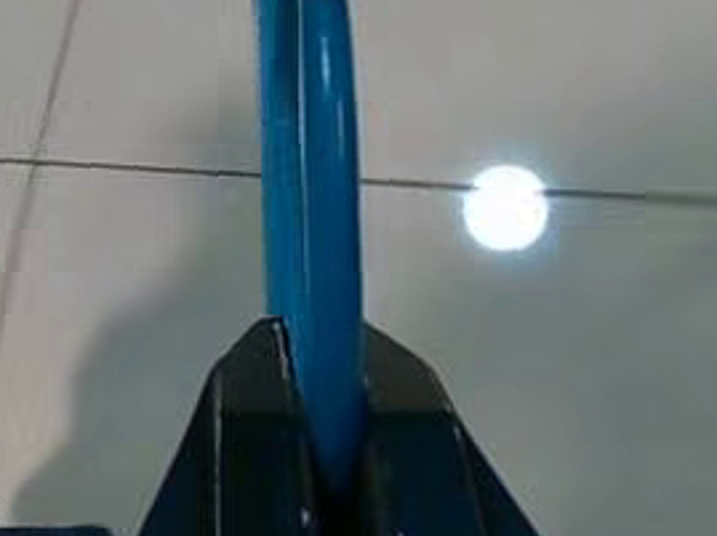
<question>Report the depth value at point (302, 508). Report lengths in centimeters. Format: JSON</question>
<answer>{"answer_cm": 7.4}</answer>
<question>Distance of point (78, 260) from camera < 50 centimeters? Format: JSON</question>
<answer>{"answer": false}</answer>
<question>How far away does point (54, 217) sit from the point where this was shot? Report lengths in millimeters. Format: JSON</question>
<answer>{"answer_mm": 969}</answer>
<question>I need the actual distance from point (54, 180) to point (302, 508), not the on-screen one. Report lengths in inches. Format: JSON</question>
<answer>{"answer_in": 37.5}</answer>
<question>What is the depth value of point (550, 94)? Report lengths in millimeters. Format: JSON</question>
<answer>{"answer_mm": 845}</answer>
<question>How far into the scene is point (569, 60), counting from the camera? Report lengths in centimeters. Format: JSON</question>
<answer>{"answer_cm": 84.6}</answer>
